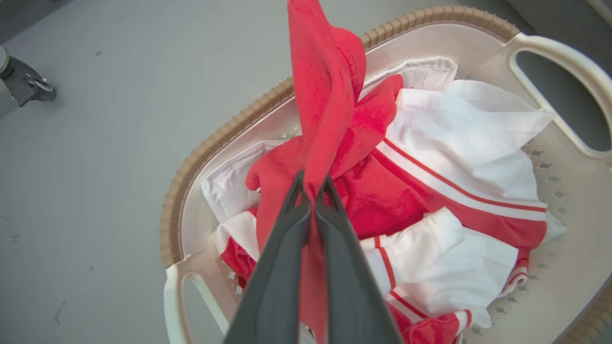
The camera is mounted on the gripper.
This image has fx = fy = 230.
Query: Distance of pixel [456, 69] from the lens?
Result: ~206 mm.
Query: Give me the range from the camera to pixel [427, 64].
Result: ~212 mm.
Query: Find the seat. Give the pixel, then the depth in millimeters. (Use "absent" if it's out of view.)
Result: absent
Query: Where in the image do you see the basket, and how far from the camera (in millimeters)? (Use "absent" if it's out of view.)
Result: [229, 128], 170 mm
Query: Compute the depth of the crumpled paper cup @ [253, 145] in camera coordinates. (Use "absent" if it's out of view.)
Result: absent
